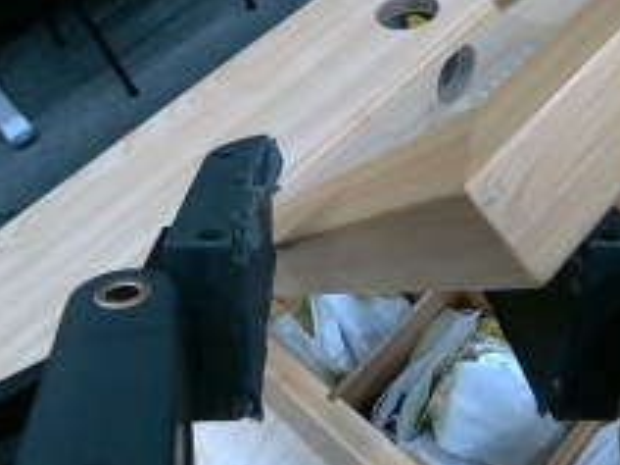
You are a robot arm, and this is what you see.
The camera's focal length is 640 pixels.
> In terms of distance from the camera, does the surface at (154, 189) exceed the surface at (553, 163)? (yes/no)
yes
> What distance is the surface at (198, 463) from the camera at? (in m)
0.301 m or so.
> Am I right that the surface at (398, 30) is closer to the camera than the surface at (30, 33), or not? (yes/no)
yes
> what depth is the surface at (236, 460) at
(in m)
The camera is 0.298 m from the surface at (236, 460).
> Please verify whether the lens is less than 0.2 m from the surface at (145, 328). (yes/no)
yes
